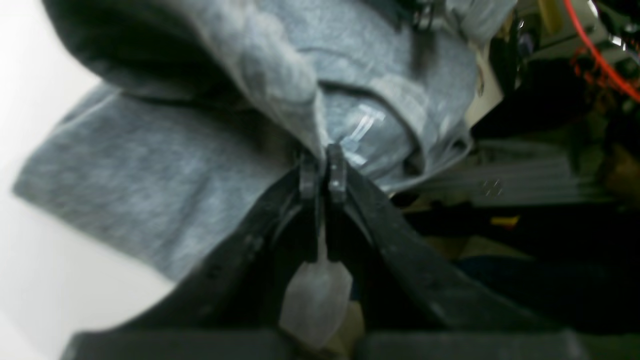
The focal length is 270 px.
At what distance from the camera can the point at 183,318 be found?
0.050m

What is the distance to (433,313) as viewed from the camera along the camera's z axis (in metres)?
0.049
